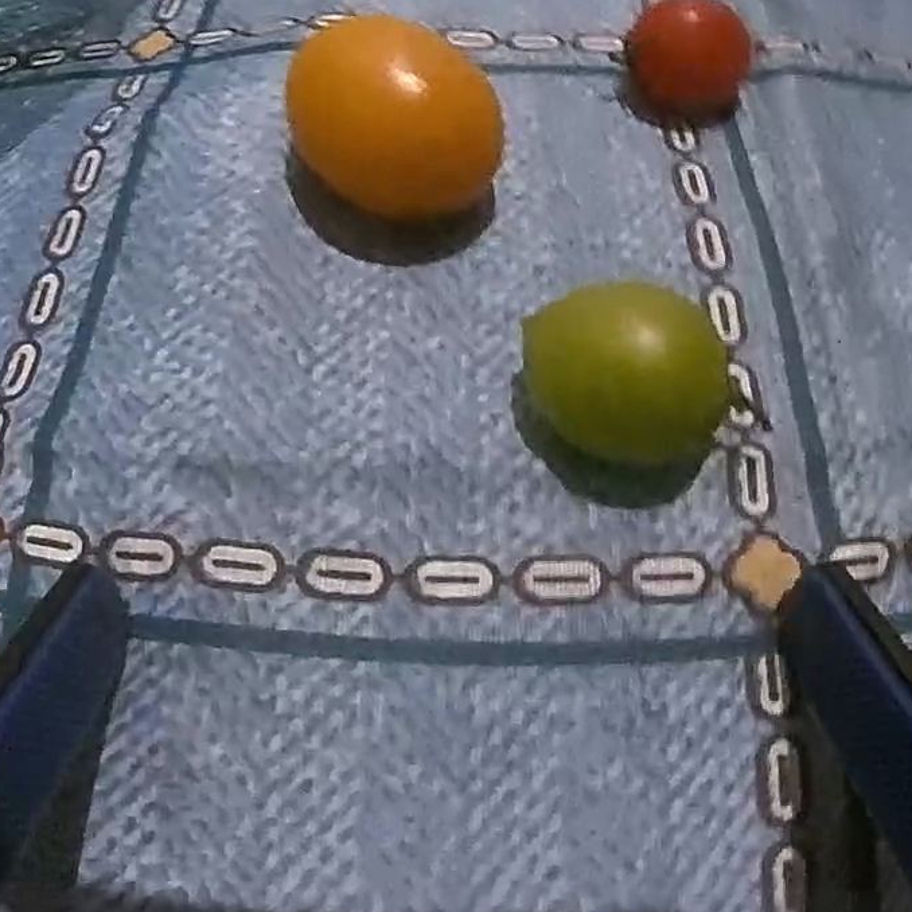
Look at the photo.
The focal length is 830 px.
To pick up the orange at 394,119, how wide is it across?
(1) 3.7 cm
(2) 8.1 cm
1
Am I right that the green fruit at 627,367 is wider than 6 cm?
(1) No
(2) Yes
1
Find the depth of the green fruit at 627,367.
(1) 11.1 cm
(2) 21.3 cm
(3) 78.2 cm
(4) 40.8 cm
1
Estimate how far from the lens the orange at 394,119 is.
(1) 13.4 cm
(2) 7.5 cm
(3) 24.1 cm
1
